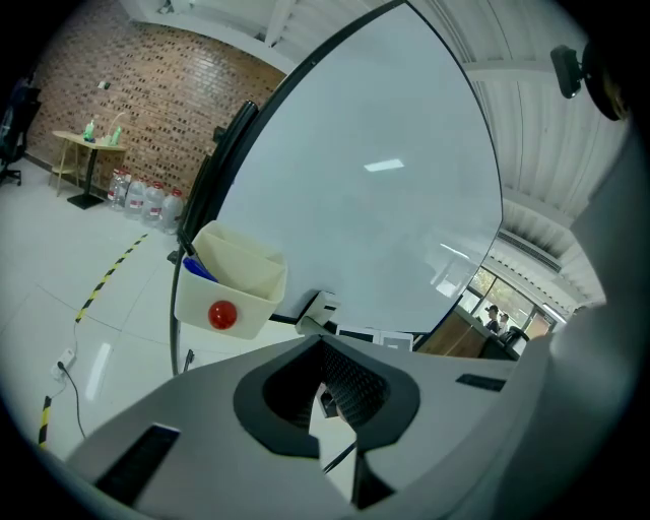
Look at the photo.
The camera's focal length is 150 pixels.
tray pixel = (x=239, y=267)
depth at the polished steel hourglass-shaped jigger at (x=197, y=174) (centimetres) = Not in this picture.
